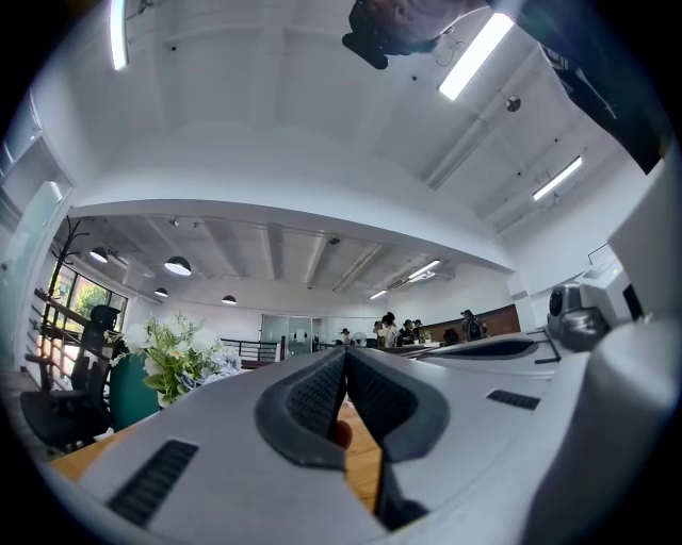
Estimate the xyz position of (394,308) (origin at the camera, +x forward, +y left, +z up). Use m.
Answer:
(6.293, -2.178, -1.488)

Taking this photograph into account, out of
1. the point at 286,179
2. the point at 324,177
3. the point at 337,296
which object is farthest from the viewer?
the point at 337,296

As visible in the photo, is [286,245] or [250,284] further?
[250,284]

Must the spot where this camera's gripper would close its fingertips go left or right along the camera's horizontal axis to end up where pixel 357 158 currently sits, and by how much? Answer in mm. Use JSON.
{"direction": "right", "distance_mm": 212}

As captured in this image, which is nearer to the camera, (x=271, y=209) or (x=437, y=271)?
(x=271, y=209)

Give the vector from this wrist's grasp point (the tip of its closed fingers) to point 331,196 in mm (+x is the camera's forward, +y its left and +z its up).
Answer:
(1361, 100, 787)

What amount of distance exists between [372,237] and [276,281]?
18.363 ft

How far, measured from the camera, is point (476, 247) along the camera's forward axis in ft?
7.025

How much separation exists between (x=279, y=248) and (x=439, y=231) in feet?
13.235

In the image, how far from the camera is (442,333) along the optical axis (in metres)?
4.407

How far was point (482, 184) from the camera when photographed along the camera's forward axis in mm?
2175

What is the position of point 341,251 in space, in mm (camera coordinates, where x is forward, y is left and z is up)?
(4582, -3, 580)

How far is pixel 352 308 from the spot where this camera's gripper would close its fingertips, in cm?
667.0

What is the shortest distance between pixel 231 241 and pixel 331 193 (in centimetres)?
376.8

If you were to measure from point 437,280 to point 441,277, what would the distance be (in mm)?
471

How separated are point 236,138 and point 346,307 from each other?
6274mm

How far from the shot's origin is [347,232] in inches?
60.66

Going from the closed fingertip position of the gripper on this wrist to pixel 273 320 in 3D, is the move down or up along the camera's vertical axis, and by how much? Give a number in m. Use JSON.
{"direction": "down", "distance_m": 1.882}

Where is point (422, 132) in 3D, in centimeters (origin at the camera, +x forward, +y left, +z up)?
(169.8, -114.3, 197.2)

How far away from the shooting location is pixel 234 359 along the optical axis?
0.758 ft

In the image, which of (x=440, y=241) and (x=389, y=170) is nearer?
(x=440, y=241)

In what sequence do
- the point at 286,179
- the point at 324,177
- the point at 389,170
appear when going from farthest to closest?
the point at 389,170
the point at 324,177
the point at 286,179

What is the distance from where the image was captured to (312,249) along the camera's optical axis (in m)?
4.607

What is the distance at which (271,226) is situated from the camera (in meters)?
3.557

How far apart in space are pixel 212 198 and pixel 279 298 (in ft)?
18.011

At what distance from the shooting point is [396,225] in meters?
1.601

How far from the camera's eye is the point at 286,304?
608.5 centimetres
